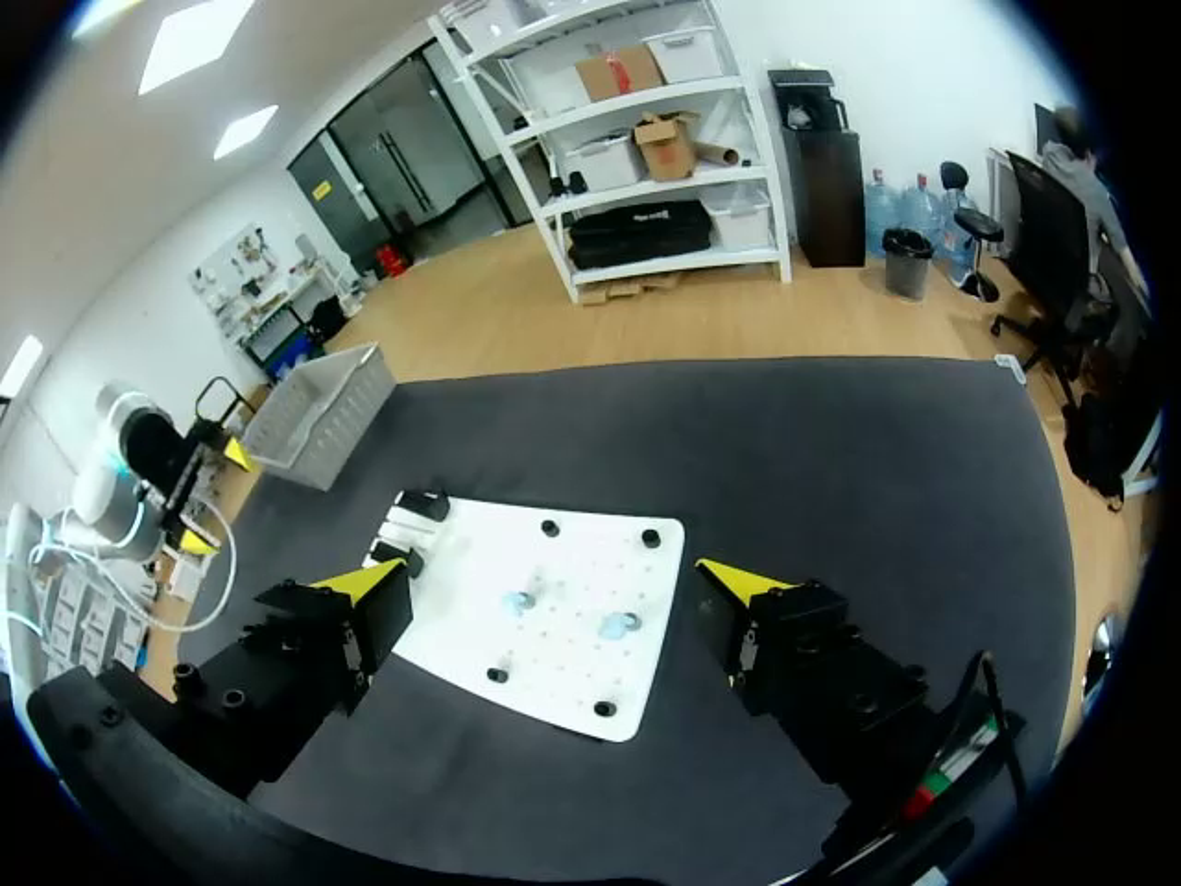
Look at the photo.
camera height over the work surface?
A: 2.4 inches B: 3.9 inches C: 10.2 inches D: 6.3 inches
C

